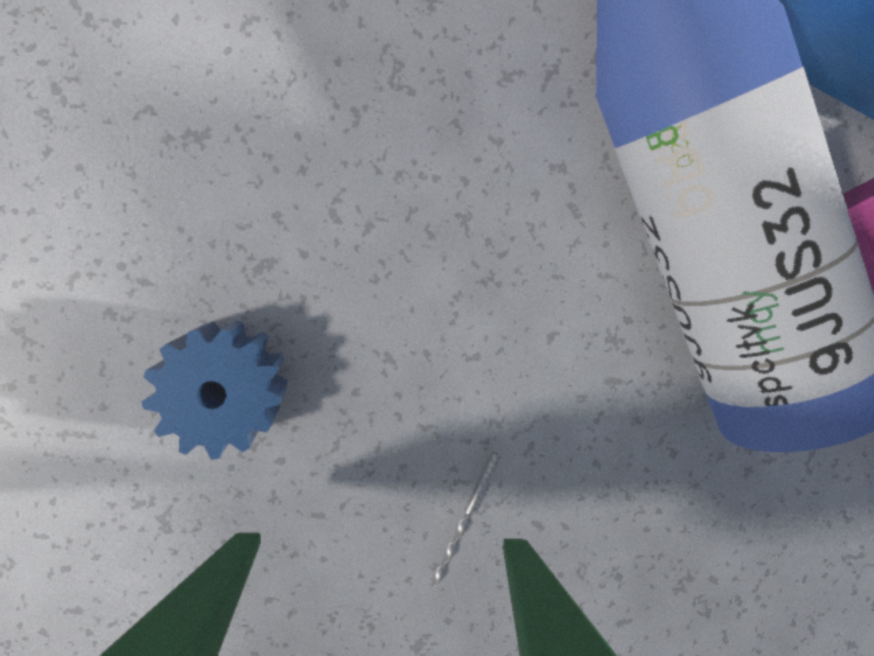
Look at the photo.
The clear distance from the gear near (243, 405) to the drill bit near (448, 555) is 69 mm.
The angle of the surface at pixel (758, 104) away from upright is 86°.
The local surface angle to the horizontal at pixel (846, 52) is 90°.
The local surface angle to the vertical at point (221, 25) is 90°.
